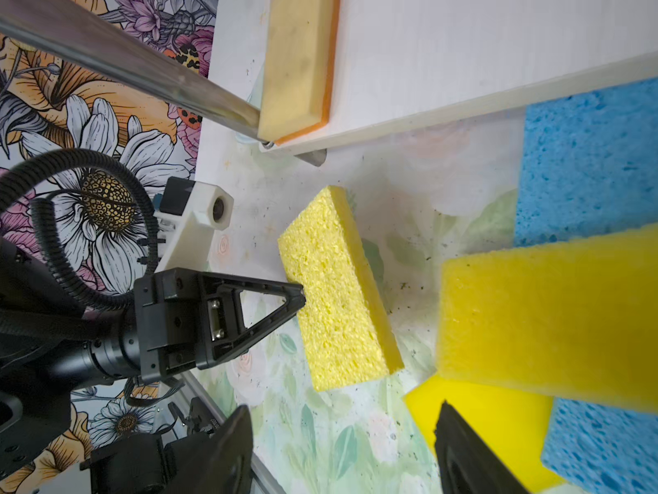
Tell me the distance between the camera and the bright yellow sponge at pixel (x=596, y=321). From the viewpoint of this photo, the bright yellow sponge at pixel (x=596, y=321) is 10.9 centimetres away.
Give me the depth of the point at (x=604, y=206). Looking through the camera, the point at (x=604, y=206) is about 12.8 centimetres away.
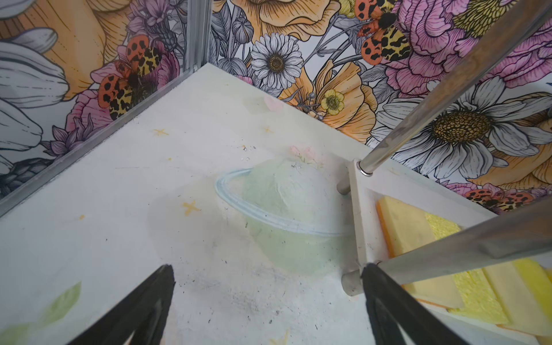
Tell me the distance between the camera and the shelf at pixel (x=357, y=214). From the viewpoint of this photo, the shelf at pixel (x=357, y=214) is 27.7 centimetres away.
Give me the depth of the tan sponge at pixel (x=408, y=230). Looking through the camera, the tan sponge at pixel (x=408, y=230) is about 25.0 centimetres away.
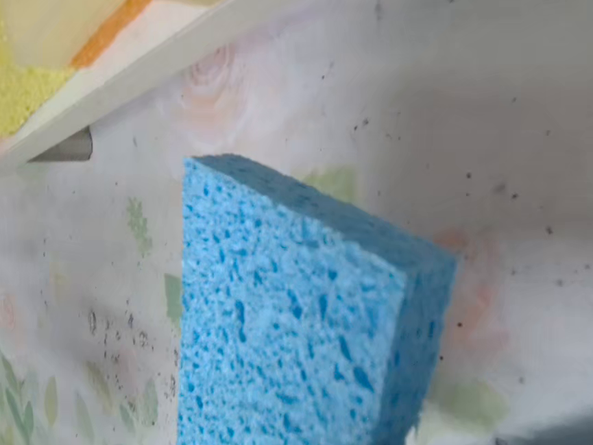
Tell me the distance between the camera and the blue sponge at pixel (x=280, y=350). From the viewpoint of this photo, the blue sponge at pixel (x=280, y=350) is 10.4 centimetres away.
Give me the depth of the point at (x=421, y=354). Looking through the camera, the point at (x=421, y=354) is about 8.6 centimetres away.
